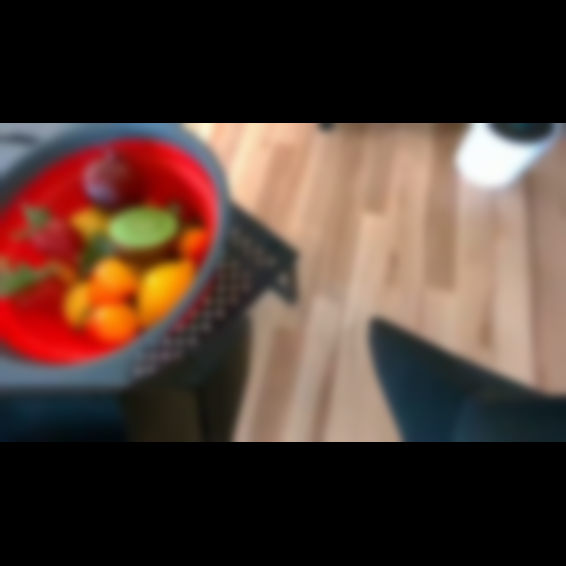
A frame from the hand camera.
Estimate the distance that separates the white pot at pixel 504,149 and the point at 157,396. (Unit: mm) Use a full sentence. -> distance from the white pot at pixel 504,149 to the point at 157,396 is roughly 485 mm
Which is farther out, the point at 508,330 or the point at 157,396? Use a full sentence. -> Measured from the camera, the farther of the point at 508,330 and the point at 157,396 is the point at 508,330.
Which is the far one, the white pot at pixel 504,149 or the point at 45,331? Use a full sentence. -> Of the white pot at pixel 504,149 and the point at 45,331, the one farther from the camera is the white pot at pixel 504,149.
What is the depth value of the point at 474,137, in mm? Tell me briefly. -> The point at 474,137 sits 402 mm from the camera.
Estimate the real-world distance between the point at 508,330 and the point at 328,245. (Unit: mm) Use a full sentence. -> In the real scene, the point at 508,330 and the point at 328,245 are separated by 249 mm, point to point.
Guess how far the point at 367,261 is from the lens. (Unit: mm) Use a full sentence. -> Along the camera's viewing axis, the point at 367,261 is 397 mm out.
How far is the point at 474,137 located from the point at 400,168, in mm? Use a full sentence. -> The direct distance between the point at 474,137 and the point at 400,168 works out to 103 mm.
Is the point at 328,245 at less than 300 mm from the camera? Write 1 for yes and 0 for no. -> 0
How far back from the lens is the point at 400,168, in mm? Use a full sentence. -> The z-distance from the camera to the point at 400,168 is 446 mm.
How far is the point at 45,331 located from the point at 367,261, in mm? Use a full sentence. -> Going straight from the point at 45,331 to the point at 367,261 covers 351 mm.
